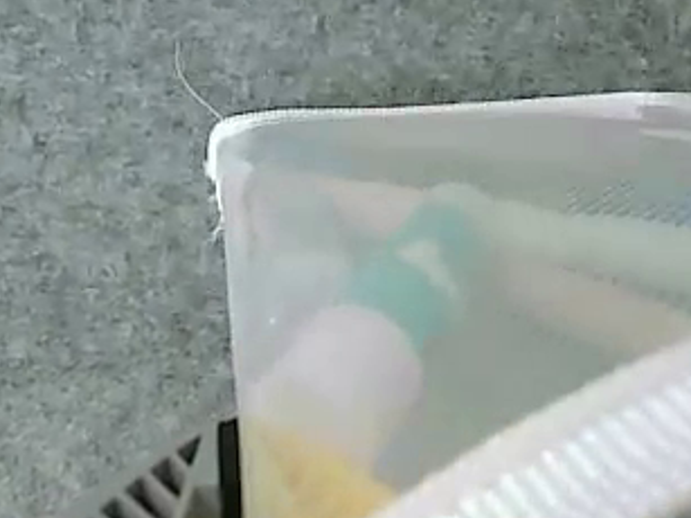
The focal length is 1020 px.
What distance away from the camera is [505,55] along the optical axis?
270 millimetres

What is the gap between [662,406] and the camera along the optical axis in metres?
0.087

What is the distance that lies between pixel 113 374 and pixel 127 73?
3.08 inches

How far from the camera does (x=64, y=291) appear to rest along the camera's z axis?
0.867 ft

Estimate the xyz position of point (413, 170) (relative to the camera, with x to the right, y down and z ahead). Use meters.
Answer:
(0.017, -0.022, 0.252)

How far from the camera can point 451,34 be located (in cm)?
26.9

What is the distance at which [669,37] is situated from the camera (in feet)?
0.895

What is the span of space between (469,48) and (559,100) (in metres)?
0.027

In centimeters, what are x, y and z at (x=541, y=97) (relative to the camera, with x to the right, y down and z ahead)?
(5.1, -4.2, 27.1)

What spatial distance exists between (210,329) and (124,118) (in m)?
0.059

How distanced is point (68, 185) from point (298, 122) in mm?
62

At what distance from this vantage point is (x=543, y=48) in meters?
0.271

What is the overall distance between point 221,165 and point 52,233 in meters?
0.047

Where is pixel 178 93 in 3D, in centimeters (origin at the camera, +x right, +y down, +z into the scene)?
(-4.3, -4.3, 26.5)

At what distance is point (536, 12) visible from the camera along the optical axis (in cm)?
27.1

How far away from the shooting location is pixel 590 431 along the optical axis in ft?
0.283

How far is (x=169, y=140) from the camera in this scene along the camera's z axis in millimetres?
265
